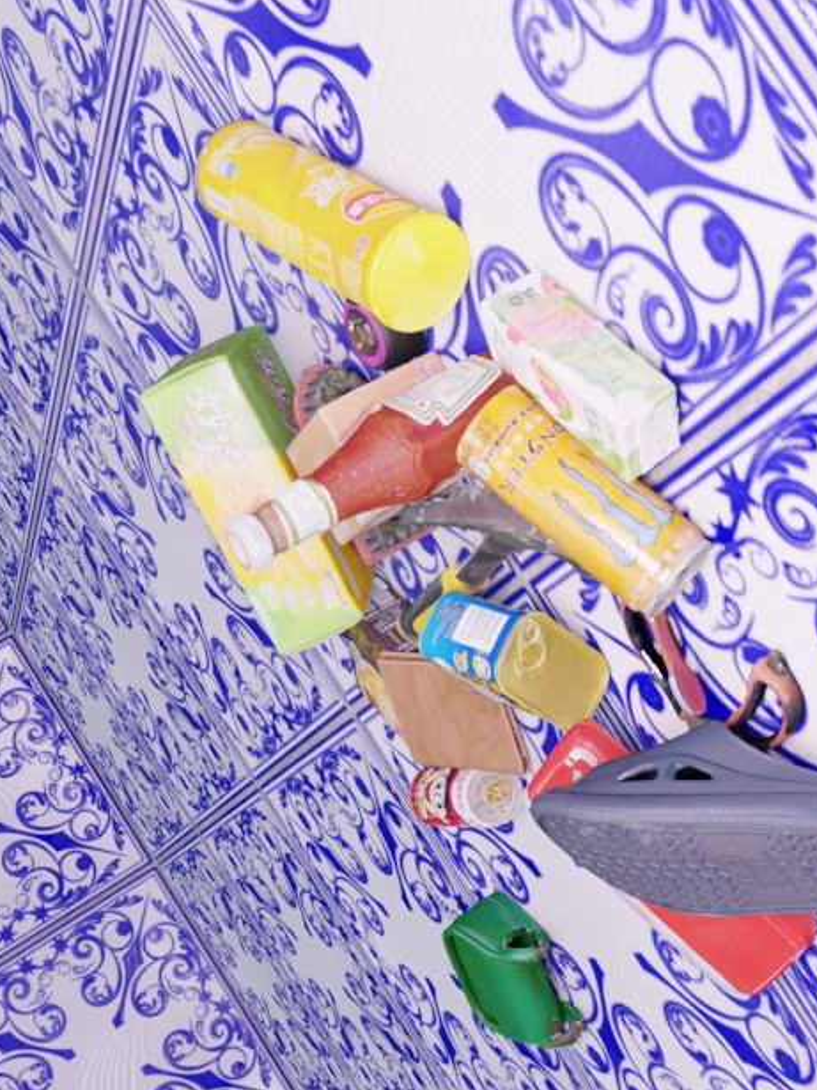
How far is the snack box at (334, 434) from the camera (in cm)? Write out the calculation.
Edges: (415, 358), (347, 543)
Physical span across the line of sight ≈ 13.1 cm
Apparent span = √((415 - 347)² + (543 - 358)²) = 197 px
Focal length ≈ 1630 px
Distance from the camera = focal length · physical span / apparent span = 1630 · 13.1 / 197 = 108.4 cm
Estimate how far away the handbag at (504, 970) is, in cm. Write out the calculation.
Edges: (487, 895), (550, 1048)
Physical span across the line of sight ≈ 14.8 cm
Apparent span = √((550 - 487)² + (1048 - 895)²) = 165 px
Distance from the camera = focal length · physical span / apparent span = 1630 · 14.8 / 165 = 146.2 cm
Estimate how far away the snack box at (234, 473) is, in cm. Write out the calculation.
Edges: (196, 349), (345, 632)
Physical span across the line of sight ≈ 23.0 cm
Apparent span = √((345 - 196)² + (632 - 349)²) = 320 px
Distance from the camera = focal length · physical span / apparent span = 1630 · 23.0 / 320 = 117.2 cm
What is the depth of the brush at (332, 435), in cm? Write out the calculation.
Edges: (371, 380), (371, 564)
Physical span across the line of sight ≈ 13.3 cm
Apparent span = 564 - 380 = 184 px
Distance from the camera = focal length · physical span / apparent span = 1630 · 13.3 / 184 = 117.8 cm
